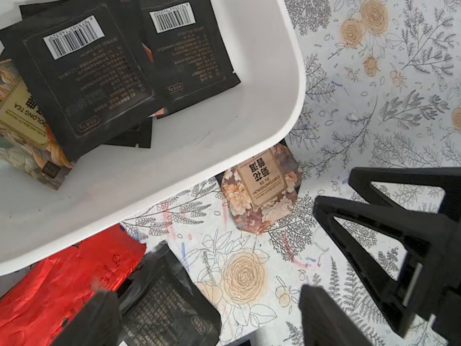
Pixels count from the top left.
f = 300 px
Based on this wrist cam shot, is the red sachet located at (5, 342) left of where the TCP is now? yes
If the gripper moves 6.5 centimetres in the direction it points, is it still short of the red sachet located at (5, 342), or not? no
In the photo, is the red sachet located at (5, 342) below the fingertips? yes
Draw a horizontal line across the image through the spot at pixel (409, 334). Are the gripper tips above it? yes
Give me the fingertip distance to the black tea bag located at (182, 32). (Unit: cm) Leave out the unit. 18.9
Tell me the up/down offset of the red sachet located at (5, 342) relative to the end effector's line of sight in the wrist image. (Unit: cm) down 8.5
